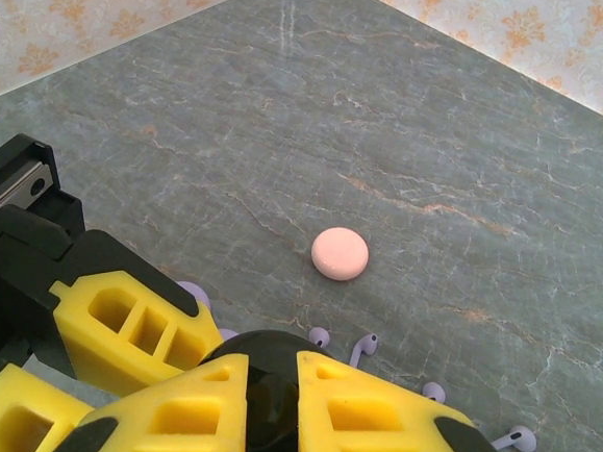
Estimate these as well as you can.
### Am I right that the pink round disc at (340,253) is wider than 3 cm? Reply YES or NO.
YES

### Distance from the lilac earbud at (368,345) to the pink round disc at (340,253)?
7.9 cm

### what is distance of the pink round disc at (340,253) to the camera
35.0 cm

